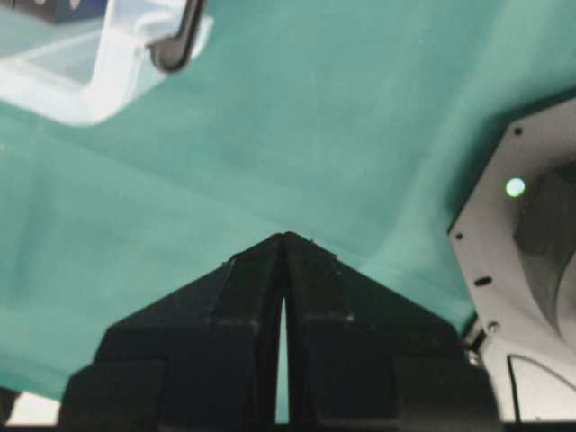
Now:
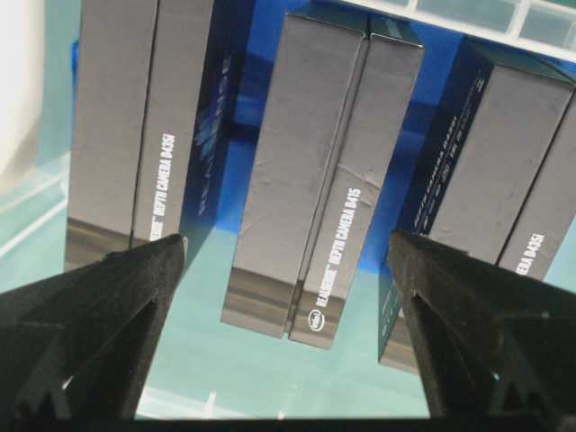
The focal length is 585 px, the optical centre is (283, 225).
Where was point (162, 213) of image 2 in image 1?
out of view
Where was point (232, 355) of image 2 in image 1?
out of view
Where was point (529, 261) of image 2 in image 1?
out of view
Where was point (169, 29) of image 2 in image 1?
out of view
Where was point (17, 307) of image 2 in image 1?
on the gripper
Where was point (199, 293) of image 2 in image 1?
out of view
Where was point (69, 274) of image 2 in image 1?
on the gripper
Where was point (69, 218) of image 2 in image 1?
out of view
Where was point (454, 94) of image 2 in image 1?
out of view
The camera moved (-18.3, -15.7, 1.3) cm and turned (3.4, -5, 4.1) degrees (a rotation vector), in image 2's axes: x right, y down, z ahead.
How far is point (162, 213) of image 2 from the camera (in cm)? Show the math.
Match in image 1: out of view, so can't triangulate
Depth by eye ≈ 26.0 cm
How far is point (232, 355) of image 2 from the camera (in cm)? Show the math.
Match in image 1: out of view, so can't triangulate
Depth by eye ≈ 43.0 cm
